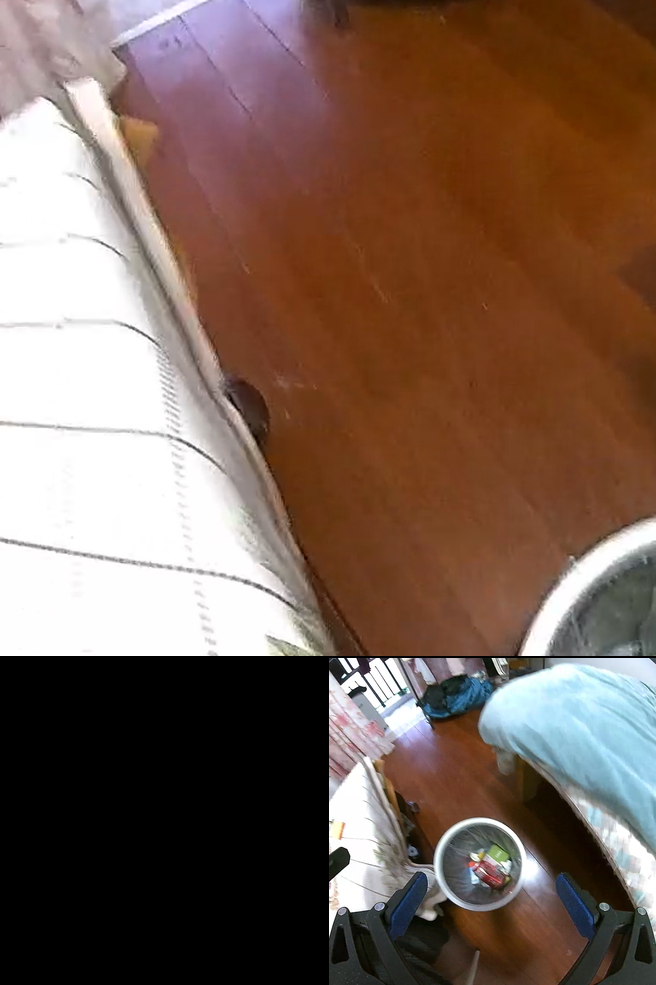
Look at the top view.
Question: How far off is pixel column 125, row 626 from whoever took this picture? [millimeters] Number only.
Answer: 278

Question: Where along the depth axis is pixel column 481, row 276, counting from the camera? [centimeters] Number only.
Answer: 87.2

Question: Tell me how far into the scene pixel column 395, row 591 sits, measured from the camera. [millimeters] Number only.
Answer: 688

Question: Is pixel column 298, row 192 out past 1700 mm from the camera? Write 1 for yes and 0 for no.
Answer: 0

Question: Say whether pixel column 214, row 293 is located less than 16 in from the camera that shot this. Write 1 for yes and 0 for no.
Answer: 0

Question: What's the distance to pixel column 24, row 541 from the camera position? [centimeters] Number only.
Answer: 31.5

